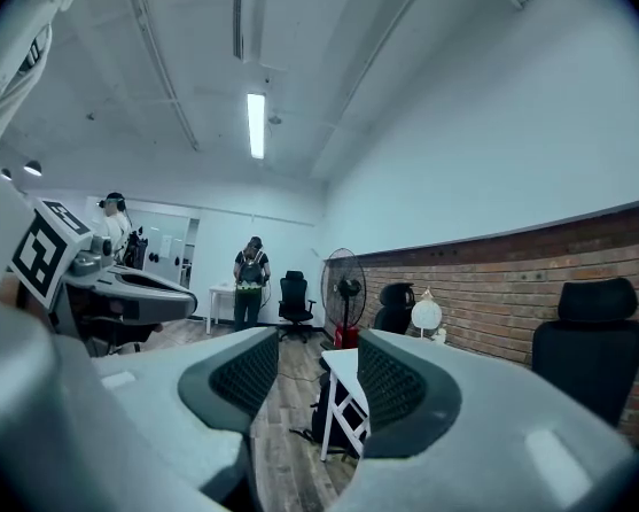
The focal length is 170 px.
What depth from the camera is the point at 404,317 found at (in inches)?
46.46

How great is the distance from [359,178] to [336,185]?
0.889m

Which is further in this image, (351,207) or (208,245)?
(208,245)

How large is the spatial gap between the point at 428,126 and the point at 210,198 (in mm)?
3534

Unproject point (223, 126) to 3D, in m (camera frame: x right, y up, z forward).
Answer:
(-1.622, 2.139, 2.269)

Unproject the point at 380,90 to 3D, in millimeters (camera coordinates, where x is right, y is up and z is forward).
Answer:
(652, 1748, 1348)

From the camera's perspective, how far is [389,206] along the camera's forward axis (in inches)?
61.70

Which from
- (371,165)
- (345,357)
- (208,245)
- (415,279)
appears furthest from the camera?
(208,245)

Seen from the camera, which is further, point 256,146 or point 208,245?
point 208,245

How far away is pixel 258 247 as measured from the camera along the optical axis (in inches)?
97.70

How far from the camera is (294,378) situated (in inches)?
67.80

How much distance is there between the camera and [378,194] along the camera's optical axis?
5.757 feet

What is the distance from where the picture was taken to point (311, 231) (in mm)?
3500

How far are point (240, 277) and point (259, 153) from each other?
1.861 m

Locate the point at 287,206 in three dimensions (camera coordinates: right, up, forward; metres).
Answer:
(-0.643, 0.993, 3.366)

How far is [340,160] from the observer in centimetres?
273.7

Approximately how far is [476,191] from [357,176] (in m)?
1.701

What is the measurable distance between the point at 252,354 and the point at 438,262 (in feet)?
4.660

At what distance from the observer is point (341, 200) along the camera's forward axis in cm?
274.9

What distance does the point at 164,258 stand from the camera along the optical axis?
2843 millimetres

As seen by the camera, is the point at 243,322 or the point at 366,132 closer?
the point at 366,132

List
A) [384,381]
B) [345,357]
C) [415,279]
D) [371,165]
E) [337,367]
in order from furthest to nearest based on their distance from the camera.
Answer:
[371,165] > [415,279] > [345,357] > [337,367] > [384,381]

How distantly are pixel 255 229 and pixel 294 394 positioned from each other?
107.54 inches
